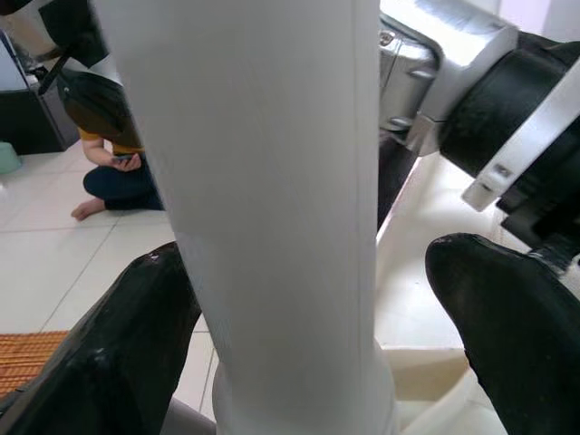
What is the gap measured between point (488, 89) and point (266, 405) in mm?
111

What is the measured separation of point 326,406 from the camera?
0.077 metres

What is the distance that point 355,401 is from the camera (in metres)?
0.082

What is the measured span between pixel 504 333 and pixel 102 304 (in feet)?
0.246

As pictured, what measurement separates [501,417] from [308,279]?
0.048 metres

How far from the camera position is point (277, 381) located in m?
0.074

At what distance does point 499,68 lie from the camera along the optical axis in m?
0.114

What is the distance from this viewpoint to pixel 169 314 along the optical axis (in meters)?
0.072

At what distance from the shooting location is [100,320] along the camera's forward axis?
2.46 inches

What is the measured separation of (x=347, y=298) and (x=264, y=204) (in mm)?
26

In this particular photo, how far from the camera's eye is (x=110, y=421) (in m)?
0.058

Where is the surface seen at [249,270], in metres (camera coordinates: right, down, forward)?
(-0.007, 0.010, 0.061)

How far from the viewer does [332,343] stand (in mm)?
69

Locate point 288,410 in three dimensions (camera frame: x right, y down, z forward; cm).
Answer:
(0.0, 4.1, 7.6)

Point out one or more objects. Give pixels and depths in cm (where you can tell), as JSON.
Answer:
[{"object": "leg", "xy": [271, 217], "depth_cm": 5.4}, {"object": "person", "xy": [125, 185]}]
